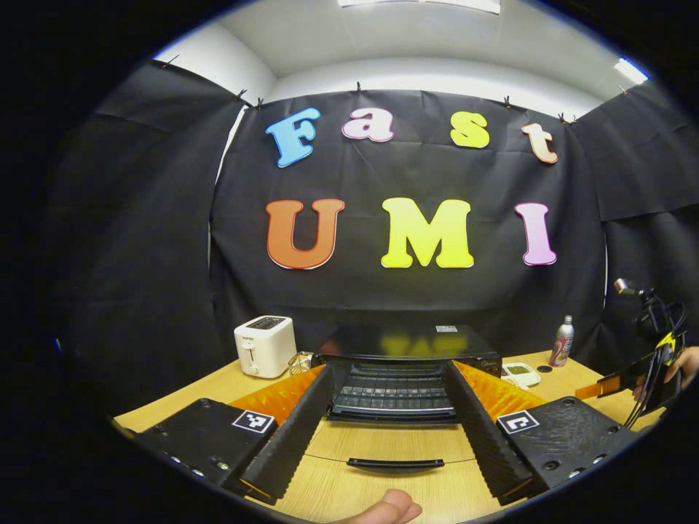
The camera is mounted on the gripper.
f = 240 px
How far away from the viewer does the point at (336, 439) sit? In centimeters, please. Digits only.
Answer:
31.2
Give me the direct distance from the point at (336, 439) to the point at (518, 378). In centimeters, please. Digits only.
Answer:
46.6
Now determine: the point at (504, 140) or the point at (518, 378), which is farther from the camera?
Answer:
point at (504, 140)
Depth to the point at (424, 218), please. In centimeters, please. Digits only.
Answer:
80.4
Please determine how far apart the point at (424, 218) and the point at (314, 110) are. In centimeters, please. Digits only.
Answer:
76.9
